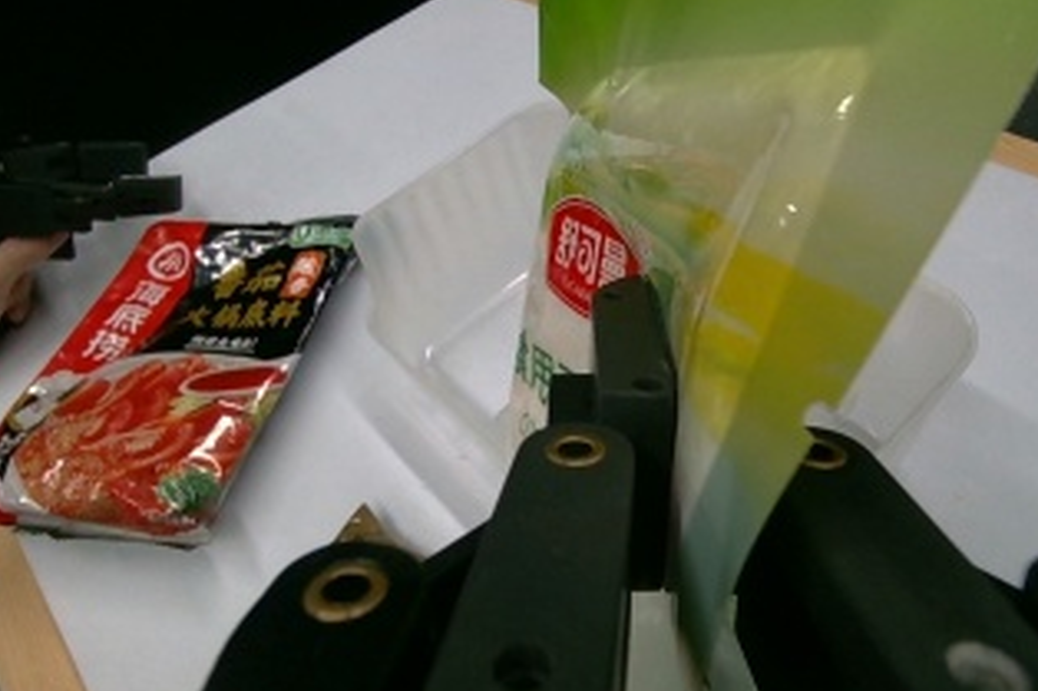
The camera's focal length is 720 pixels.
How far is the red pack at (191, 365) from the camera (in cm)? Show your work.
Real size ≈ 20.2 cm
Edges: (56, 532), (311, 219)
Apparent size = √((311 - 56)² + (532 - 219)²) = 404 px
Depth = focal length × real size / apparent size = 720 × 20.2 / 404 = 36.0 cm
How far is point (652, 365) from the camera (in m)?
0.089
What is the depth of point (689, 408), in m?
0.081
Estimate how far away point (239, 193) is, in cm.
50.9
